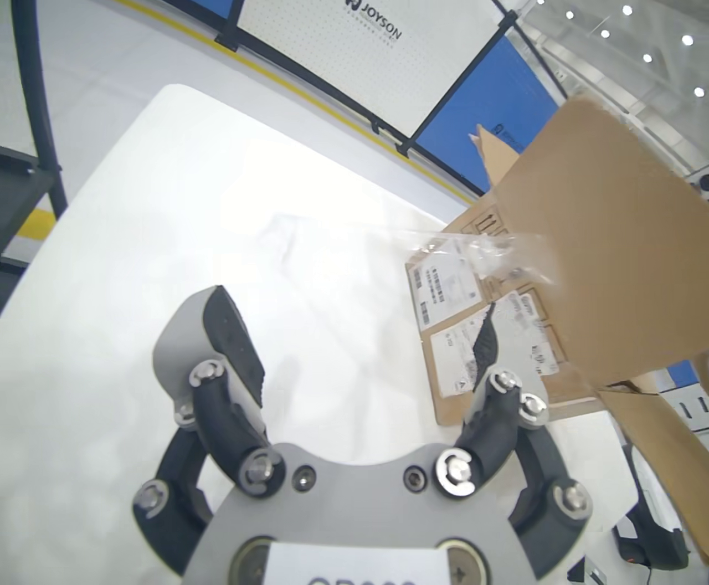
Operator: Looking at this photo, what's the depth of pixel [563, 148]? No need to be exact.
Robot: 230 millimeters
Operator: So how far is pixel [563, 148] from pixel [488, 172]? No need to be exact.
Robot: 98 millimeters
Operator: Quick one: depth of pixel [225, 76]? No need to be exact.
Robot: 1428 millimeters
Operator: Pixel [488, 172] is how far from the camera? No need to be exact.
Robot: 323 millimeters
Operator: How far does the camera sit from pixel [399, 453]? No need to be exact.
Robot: 256 millimeters
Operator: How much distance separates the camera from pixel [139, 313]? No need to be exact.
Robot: 191 millimeters
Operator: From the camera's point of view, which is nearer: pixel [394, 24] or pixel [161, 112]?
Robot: pixel [161, 112]
